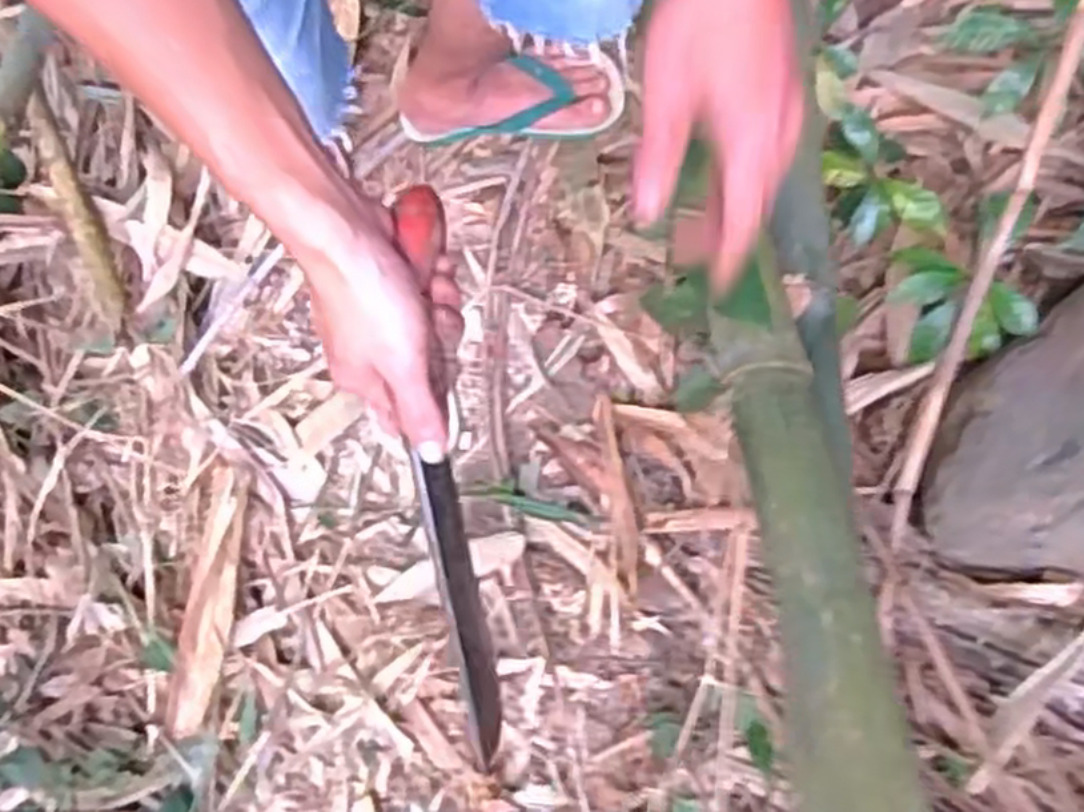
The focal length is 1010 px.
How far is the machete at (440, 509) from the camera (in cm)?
58.4
